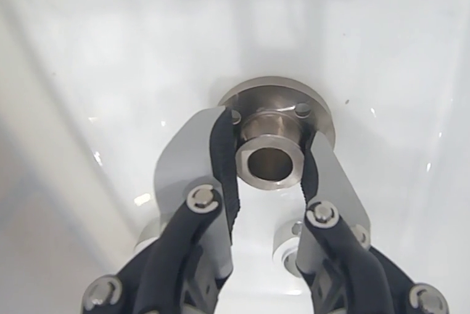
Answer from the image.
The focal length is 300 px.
A gripper closing on the central bore located at (272, 165) needs an opening of about 19 millimetres.
Between the round metal hub located at (274, 113) and the central bore located at (272, 165), the distance is 22 millimetres.
